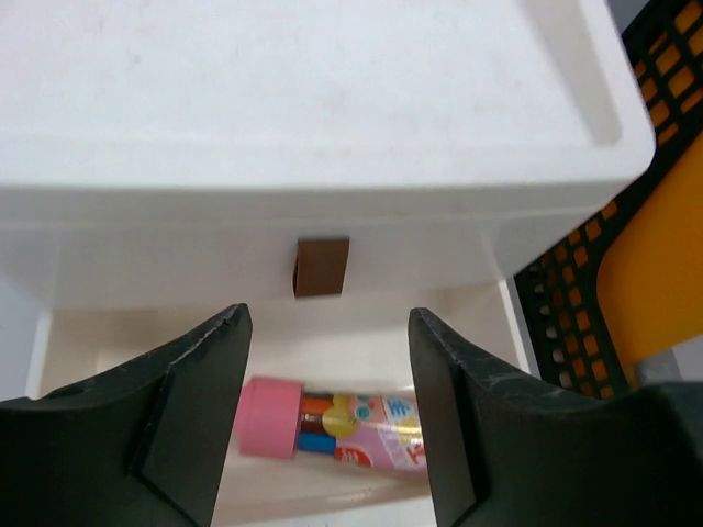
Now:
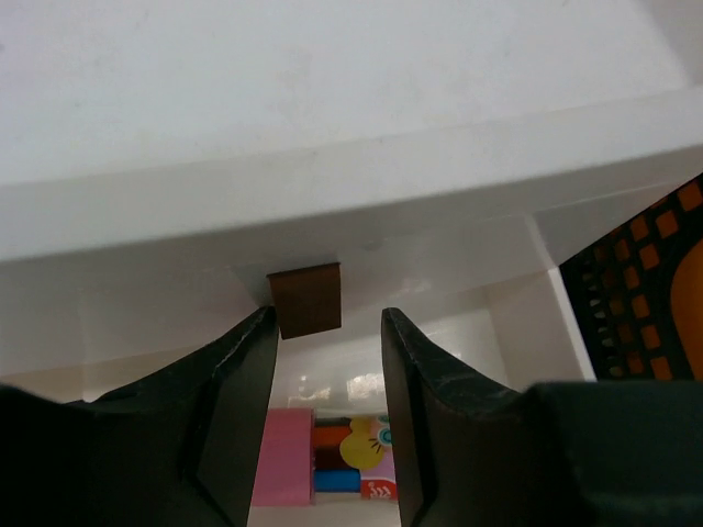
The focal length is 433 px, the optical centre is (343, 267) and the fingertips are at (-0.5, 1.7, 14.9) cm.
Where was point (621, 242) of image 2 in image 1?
[560, 246]
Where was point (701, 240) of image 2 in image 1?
[615, 240]
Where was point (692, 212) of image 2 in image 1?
[609, 219]
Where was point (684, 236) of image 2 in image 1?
[605, 238]
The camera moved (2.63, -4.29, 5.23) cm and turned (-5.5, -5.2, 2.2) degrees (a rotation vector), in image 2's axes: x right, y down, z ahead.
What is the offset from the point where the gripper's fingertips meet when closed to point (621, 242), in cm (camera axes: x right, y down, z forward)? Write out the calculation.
Same point in image 1: (560, 246)
Lens distortion: small
With the camera's turn undone = (560, 246) rotated by (5.5, 5.2, -2.2) degrees = (612, 192)
Disparity in y = 192 - 242 = -50 px
Pixels from centre = 192 - 267 = -75 px
Depth = (focal length * move down - pixels from centre * move ahead) / disparity = (433 * (-4.29) - (-75) * 5.23) / (-50) = (-1857.57 - (-392.25)) / (-50) = -1465.32 / (-50) = 29.3 cm
Right of the camera ~ 19.0 cm
Down from the camera ~ -1.8 cm
Offset = (right, down, depth) - fingertips = (19.0, -1.8, 29.3) - (-0.5, 1.7, 14.9) = (19.5, -3.5, 14.4) cm
Would closing now pinch that exact spot? no
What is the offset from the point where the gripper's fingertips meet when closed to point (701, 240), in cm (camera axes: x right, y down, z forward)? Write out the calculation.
Same point in image 1: (615, 240)
Lens distortion: small
With the camera's turn undone = (615, 240) rotated by (5.5, 5.2, -2.2) degrees = (675, 183)
Disparity in y = 183 - 240 = -57 px
Pixels from centre = 183 - 267 = -84 px
Depth = (focal length * move down - pixels from centre * move ahead) / disparity = (433 * (-4.29) - (-84) * 5.23) / (-57) = (-1857.57 - (-439.32)) / (-57) = -1418.25 / (-57) = 24.9 cm
Right of the camera ~ 20.9 cm
Down from the camera ~ -1.6 cm
Offset = (right, down, depth) - fingertips = (20.9, -1.6, 24.9) - (-0.5, 1.7, 14.9) = (21.4, -3.3, 10.0) cm
Would closing now pinch that exact spot? no
